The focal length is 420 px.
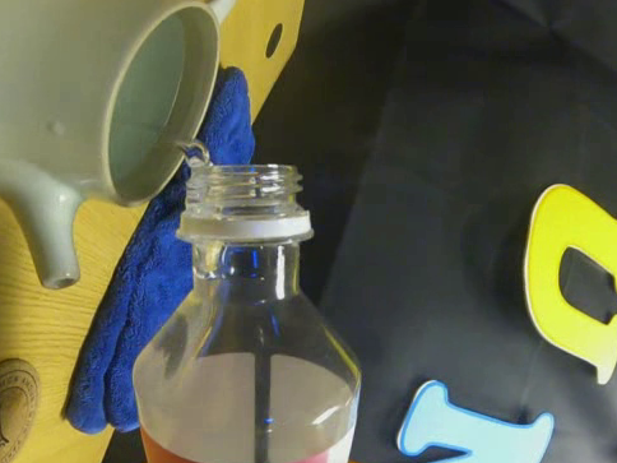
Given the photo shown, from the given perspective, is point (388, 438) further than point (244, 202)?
Yes

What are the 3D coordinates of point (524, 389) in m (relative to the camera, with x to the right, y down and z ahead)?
(0.360, 0.267, 0.546)

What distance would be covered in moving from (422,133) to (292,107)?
8.47 inches

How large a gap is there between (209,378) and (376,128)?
24.30 inches

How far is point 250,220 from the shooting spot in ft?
0.283

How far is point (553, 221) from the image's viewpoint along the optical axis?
646 mm

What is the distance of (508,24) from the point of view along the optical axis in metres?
0.643

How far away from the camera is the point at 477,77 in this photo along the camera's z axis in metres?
0.647

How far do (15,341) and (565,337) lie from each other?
76.2 cm

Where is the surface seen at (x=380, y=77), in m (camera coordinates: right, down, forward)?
(0.127, -0.294, 0.635)

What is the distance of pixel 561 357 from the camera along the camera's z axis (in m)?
0.580

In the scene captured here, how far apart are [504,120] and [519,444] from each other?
2.016ft

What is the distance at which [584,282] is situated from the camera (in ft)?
2.161

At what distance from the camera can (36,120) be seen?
0.062 m

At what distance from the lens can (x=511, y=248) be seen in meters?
0.645

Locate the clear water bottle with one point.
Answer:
(246, 389)

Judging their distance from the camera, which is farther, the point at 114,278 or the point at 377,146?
the point at 377,146

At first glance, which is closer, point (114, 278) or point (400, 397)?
point (114, 278)
